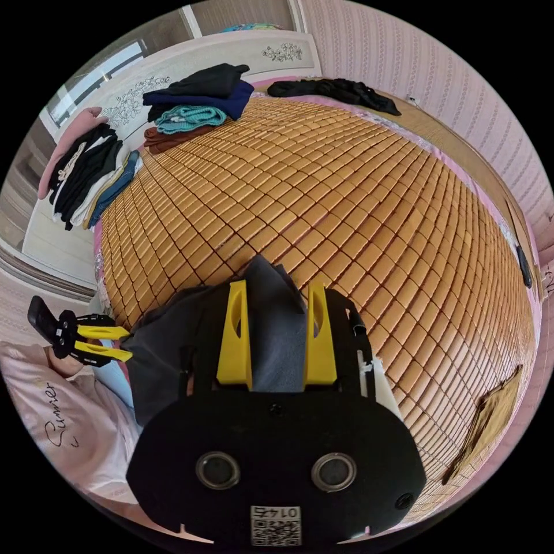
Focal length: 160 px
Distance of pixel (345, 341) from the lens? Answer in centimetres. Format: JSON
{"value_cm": 7.1}

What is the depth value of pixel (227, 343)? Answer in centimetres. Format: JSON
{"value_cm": 7.1}

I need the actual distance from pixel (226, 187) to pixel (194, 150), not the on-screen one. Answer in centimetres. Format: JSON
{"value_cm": 23.2}

